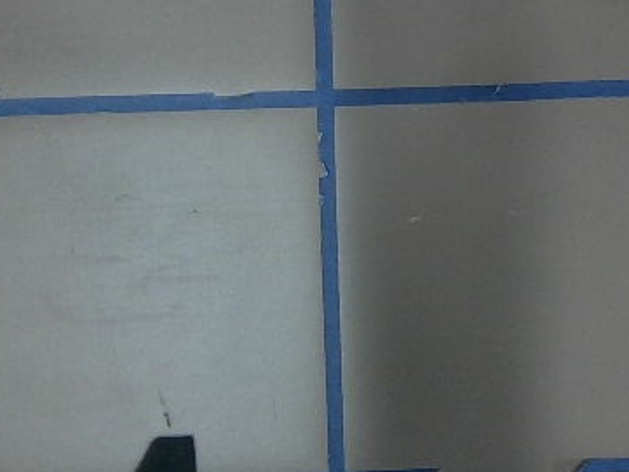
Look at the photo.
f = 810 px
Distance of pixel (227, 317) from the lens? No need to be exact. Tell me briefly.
Around 50 cm.

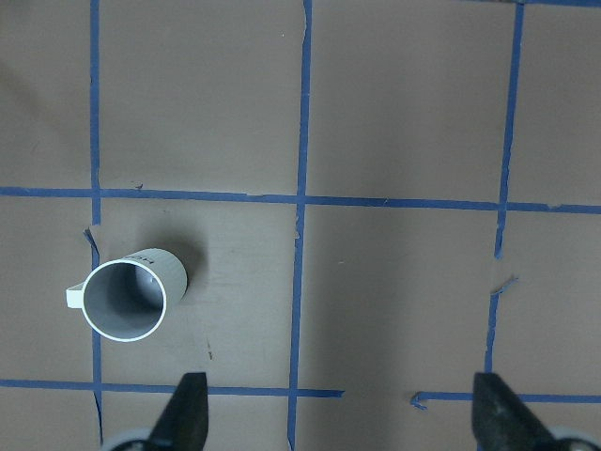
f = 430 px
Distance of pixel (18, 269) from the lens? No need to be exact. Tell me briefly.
Around 52 cm.

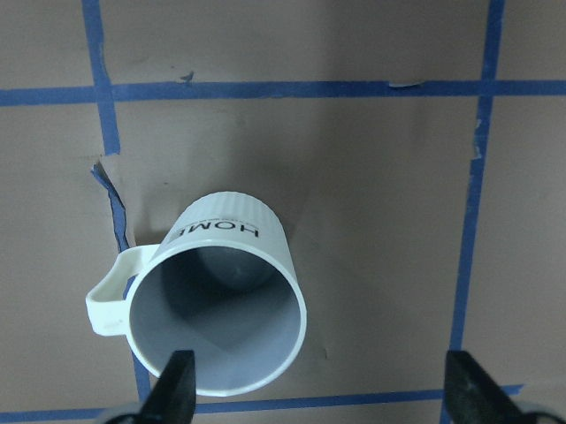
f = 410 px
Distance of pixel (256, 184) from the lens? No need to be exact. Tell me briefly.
Around 27 cm.

